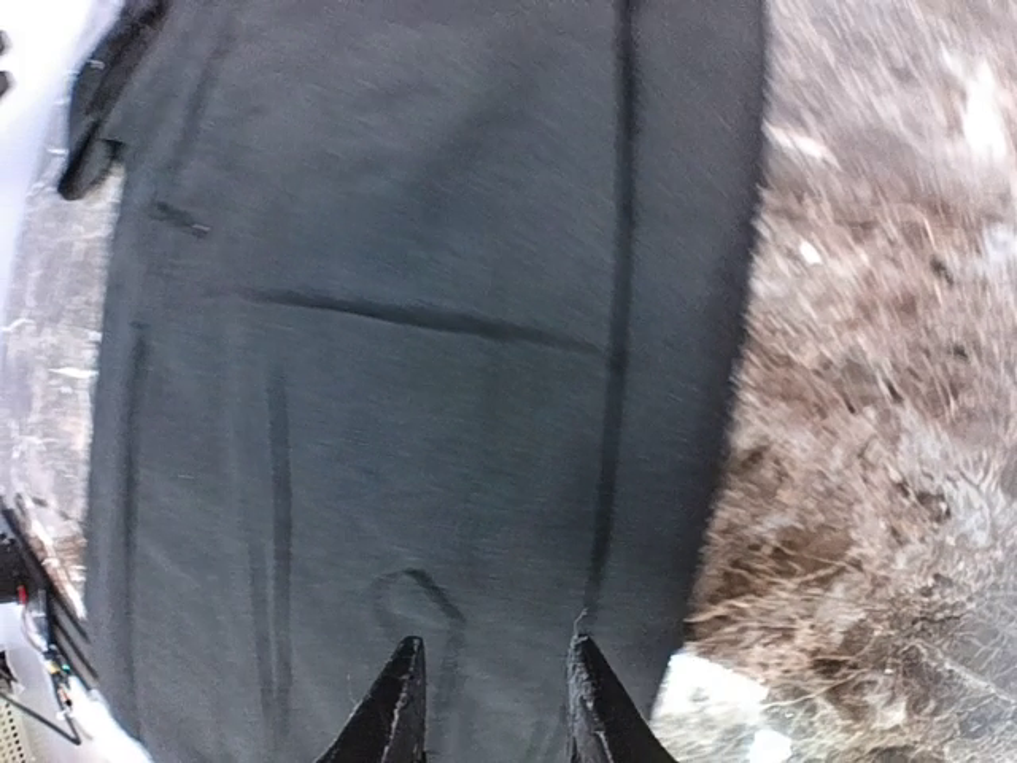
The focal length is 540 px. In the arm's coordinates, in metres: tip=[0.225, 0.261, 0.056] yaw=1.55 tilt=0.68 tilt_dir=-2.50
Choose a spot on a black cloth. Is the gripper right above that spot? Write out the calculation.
Black cloth: at (429, 266)
Going straight down, the gripper lands at: (575, 592)
Offset right in the image ≈ -0.045 m
Offset up in the image ≈ 0.092 m
Image right, in the arm's axes = (cos(yaw), sin(yaw)) = (cos(1.55), sin(1.55)) = (0.021, 1.000)
Image up, in the arm's axes = (-sin(yaw), cos(yaw)) = (-1.000, 0.021)
Move = offset right × image right + offset up × image up = -0.045 × (0.021, 1.000) + 0.092 × (-1.000, 0.021) = (-0.093, -0.043) m
New position = tip + move = (0.225, 0.261) + (-0.093, -0.043) = (0.132, 0.218) m
Distance to move = √((-0.093)² + (-0.043)²) = 0.102 m
Lined up (within 0.02 m)? 0.102 ≥ 0.02, so no
